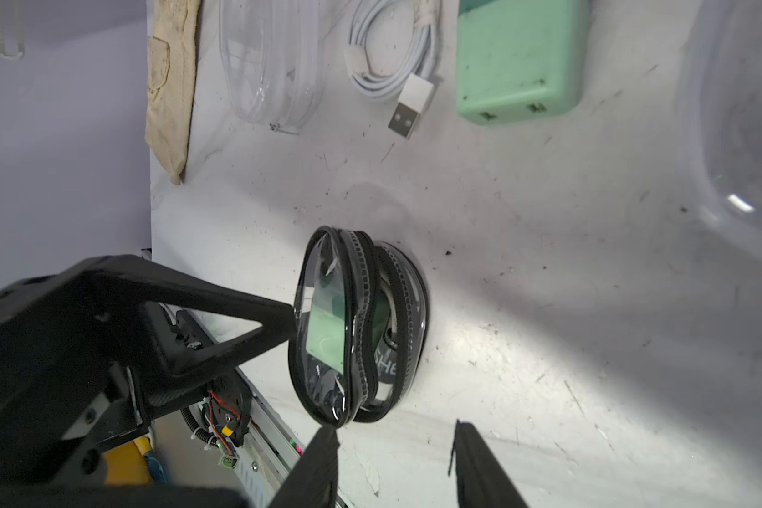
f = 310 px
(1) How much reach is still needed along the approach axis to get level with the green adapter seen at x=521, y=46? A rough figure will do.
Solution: 6 centimeters.
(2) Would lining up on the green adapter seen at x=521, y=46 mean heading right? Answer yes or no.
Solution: Yes.
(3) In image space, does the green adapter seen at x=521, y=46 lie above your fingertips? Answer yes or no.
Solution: Yes.
